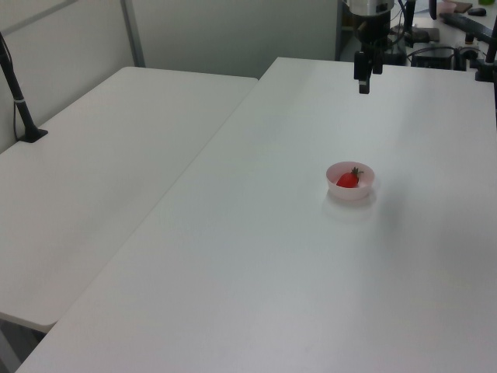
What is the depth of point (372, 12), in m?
0.926
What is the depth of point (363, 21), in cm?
95.2
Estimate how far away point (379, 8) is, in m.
0.920
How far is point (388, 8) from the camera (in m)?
0.928
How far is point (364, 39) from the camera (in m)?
0.971
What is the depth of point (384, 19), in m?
0.944
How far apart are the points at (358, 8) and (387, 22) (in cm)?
7.0
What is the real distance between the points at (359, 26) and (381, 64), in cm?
14.4
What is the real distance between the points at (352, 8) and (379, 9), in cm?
5.6
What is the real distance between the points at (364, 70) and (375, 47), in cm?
6.2
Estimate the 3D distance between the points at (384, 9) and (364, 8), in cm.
3.7
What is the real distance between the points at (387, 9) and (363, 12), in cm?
4.7
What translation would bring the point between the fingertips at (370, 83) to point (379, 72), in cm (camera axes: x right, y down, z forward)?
2.5, -3.0, 2.1
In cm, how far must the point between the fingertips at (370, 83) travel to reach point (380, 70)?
4.6
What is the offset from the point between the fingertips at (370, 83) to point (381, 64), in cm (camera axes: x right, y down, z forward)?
2.6, -4.5, 0.6
